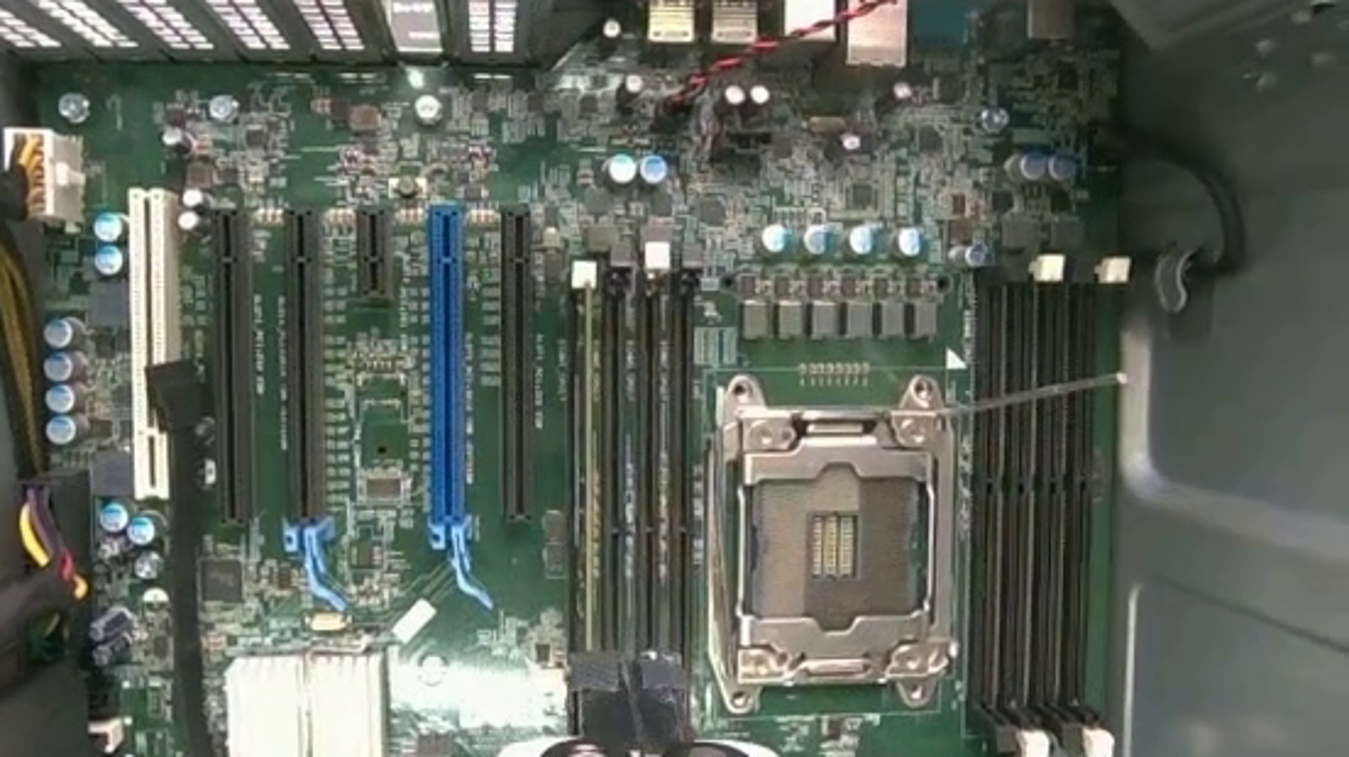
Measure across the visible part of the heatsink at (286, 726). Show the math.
Physical span ≈ 4.5 cm
Endpoints: (227, 729), (386, 723)
Apparent span = √((386 − 227)² + (729 − 723)²) = 159 px
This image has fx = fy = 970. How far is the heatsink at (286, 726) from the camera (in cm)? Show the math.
Depth = focal length × physical span ÷ apparent span = 970 × 4.5 ÷ 159 = 27.5 cm
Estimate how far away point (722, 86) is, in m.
0.285
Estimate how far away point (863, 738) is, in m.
0.297
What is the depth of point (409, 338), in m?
0.282
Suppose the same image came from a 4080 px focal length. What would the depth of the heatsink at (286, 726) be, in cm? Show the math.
Depth = focal length × physical span ÷ apparent span = 4080 × 4.5 ÷ 159 = 115.5 cm
